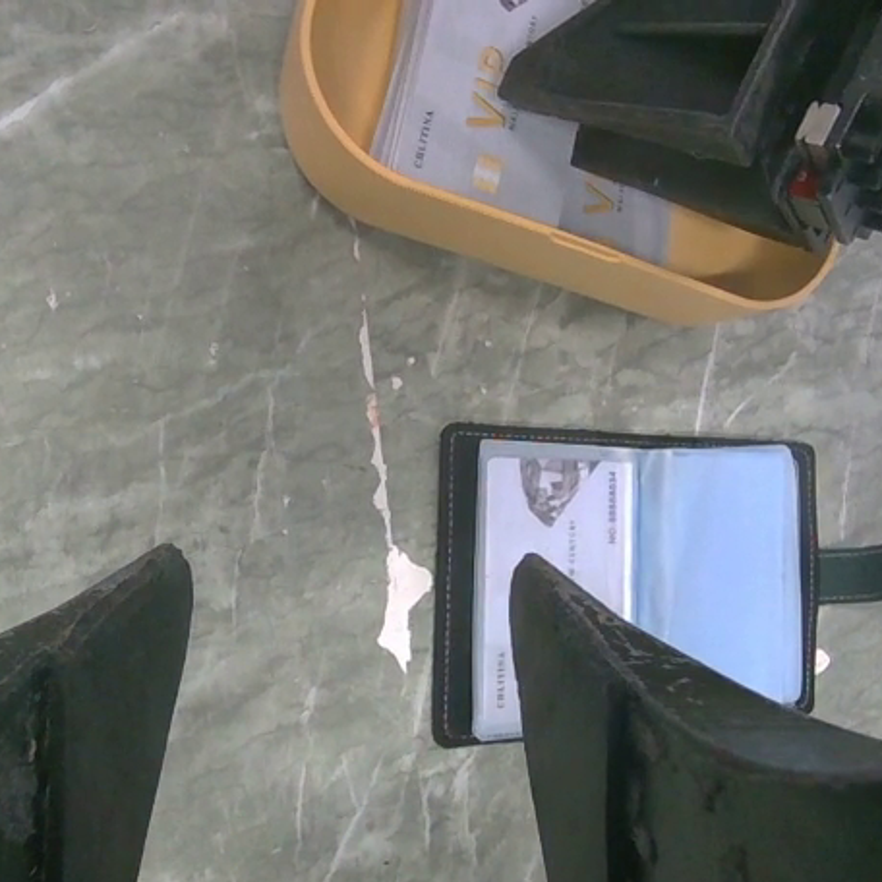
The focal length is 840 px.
Laterally, the pale credit card lies away from the gripper tips by 6.3cm right.
Counting only the direction the gripper points, the pale credit card is ahead of the jaw tips by 8.4cm.
